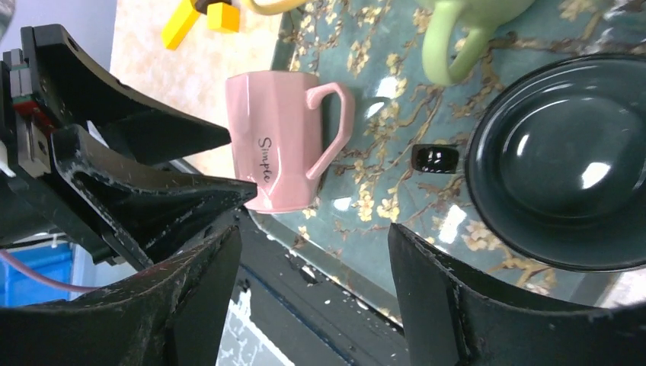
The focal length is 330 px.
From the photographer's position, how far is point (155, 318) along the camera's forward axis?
0.237 feet

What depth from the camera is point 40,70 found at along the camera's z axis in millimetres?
149

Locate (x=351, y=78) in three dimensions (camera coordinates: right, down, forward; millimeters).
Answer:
(25, -94, 289)

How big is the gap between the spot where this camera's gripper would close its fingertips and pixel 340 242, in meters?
0.17

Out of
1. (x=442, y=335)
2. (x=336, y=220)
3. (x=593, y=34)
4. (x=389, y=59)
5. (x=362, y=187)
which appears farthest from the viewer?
(x=336, y=220)

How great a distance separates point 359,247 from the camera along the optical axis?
30.2 centimetres

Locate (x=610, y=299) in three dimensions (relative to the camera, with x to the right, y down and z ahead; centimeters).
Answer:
(17.7, 7.0, 20.1)

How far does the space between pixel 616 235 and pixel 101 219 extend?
232 mm

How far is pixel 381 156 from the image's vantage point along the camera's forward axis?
0.28 metres

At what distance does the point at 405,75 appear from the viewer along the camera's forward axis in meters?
0.26

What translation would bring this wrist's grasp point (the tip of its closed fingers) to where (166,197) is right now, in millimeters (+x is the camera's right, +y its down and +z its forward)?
(-79, -14, 24)

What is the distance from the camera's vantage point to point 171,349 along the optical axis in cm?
8.0

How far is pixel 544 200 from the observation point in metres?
0.21

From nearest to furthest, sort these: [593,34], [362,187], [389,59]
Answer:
1. [593,34]
2. [389,59]
3. [362,187]

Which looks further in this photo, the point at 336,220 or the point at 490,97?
the point at 336,220

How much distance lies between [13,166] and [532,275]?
0.942 ft

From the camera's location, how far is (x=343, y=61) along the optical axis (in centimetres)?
29.3

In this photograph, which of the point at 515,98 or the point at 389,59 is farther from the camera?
the point at 389,59

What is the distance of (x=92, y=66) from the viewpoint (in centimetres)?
17.6

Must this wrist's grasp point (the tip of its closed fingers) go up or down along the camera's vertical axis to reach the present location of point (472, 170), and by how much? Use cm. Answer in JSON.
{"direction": "up", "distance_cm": 2.8}

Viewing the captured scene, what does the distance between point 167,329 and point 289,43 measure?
29.8cm

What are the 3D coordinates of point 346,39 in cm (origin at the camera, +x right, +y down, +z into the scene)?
(2.1, -12.8, 28.9)

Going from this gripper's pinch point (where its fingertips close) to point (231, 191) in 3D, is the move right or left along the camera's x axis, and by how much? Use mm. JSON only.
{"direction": "left", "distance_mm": 53}

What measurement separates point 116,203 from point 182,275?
0.09 meters

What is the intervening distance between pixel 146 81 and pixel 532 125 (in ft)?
1.67

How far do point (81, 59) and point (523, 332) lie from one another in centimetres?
21.3

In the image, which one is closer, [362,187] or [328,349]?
[362,187]
